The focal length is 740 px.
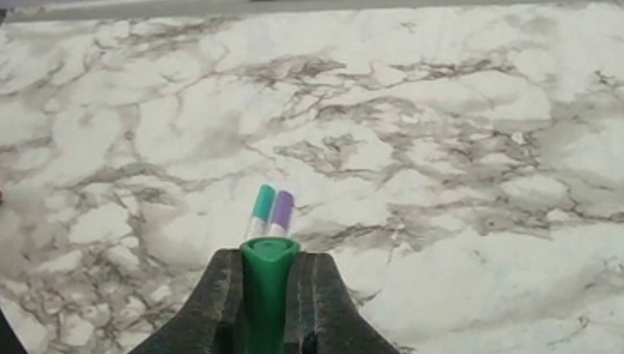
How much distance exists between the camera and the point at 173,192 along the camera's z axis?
0.611 meters

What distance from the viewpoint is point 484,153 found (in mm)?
546

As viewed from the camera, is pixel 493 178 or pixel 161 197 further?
pixel 161 197

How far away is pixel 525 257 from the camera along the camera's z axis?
48.9cm

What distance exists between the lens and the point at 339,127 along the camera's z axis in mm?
602

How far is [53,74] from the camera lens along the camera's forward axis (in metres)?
0.757

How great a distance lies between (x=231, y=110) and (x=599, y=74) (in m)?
0.302

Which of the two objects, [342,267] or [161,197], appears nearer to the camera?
[342,267]

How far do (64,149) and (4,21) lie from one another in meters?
0.261

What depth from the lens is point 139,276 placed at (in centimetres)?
57.0

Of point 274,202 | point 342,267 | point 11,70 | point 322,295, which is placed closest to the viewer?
point 322,295

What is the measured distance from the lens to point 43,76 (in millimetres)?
760

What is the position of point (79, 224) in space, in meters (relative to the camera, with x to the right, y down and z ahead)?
(-0.195, 0.040, 0.620)

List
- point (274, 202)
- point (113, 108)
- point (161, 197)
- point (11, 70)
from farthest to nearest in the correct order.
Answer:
1. point (11, 70)
2. point (113, 108)
3. point (161, 197)
4. point (274, 202)

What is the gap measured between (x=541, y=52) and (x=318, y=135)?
190mm

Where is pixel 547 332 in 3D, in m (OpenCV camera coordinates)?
(0.144, 0.095, 0.454)

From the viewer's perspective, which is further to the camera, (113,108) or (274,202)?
(113,108)

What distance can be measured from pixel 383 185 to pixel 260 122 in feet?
0.440

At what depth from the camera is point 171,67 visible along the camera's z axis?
27.96 inches

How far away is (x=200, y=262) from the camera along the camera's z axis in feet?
1.841

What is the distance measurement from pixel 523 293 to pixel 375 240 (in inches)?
4.33

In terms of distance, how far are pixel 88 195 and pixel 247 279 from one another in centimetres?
54.0

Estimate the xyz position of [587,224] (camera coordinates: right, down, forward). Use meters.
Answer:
(0.182, 0.032, 0.489)
